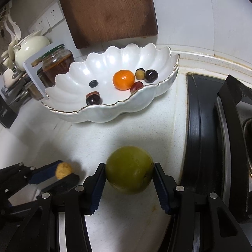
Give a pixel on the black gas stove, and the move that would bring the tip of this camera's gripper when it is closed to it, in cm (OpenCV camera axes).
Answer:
(224,135), offset (13.0, -3.3, -0.4)

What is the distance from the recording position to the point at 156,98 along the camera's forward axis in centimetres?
21.4

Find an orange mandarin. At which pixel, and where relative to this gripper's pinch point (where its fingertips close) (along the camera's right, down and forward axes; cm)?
(123, 80), offset (-0.9, -13.3, 9.2)

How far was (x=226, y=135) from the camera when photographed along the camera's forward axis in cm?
11.7

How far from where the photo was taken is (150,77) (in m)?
0.224

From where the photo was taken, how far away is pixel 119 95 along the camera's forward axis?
23.1 cm

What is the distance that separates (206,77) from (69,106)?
321mm

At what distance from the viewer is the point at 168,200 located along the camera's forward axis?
6.5 cm

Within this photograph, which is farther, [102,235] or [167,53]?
[167,53]

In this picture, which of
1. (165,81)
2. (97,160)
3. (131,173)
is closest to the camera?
(131,173)

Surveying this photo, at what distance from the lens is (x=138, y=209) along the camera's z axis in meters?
0.109

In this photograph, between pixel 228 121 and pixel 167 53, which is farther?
pixel 167 53

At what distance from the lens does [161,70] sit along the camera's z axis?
9.07 inches

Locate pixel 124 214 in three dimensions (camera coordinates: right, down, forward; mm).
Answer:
(-2, 99, 108)

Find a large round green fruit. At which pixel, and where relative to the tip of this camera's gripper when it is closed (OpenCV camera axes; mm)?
(129, 172), offset (-2, -6, -33)

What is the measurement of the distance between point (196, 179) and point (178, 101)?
0.138 m

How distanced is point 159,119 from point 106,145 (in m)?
0.091

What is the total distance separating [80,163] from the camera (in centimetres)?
16.5

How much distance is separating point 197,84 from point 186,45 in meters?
0.135

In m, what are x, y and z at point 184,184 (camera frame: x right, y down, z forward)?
(0.066, 0.065, 0.111)
